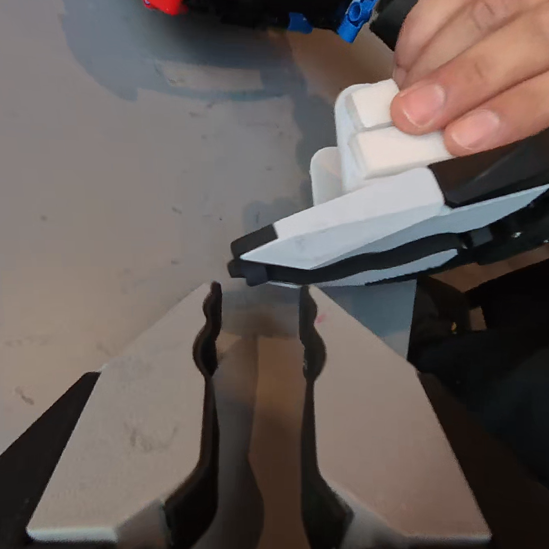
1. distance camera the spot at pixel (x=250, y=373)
167 millimetres
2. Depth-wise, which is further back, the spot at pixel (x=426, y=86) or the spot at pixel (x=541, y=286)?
The spot at pixel (x=541, y=286)
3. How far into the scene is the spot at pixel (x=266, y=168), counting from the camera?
215 millimetres
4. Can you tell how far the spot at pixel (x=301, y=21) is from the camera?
226 millimetres
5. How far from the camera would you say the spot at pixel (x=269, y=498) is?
152 millimetres
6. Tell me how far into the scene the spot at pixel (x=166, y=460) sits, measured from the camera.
70 millimetres
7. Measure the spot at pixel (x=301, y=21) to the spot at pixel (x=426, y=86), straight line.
109 millimetres
